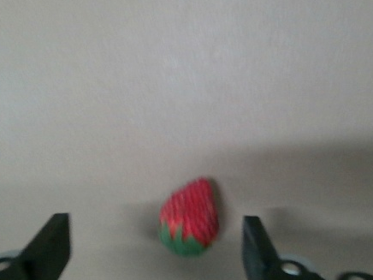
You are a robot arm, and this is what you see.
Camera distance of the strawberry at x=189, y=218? The distance from the camera to the strawberry at x=189, y=218 is 17.4cm.
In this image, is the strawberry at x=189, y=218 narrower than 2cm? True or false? false
